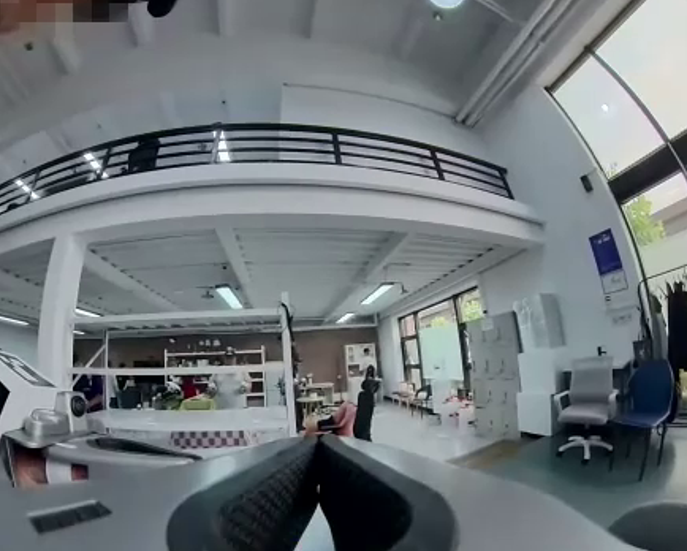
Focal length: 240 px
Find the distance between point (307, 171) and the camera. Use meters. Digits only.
2.027
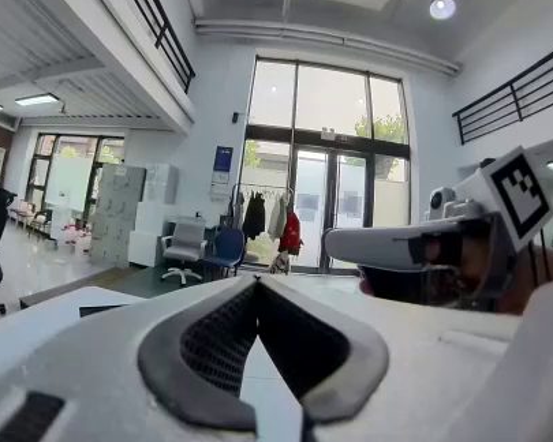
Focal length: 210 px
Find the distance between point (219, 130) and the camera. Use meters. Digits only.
3.411
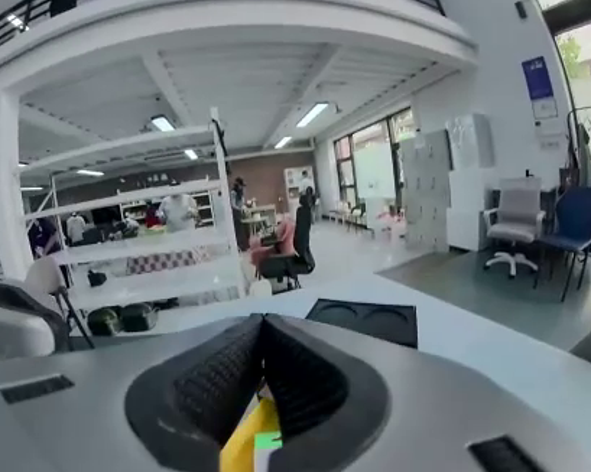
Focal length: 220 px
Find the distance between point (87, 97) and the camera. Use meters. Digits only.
1.629
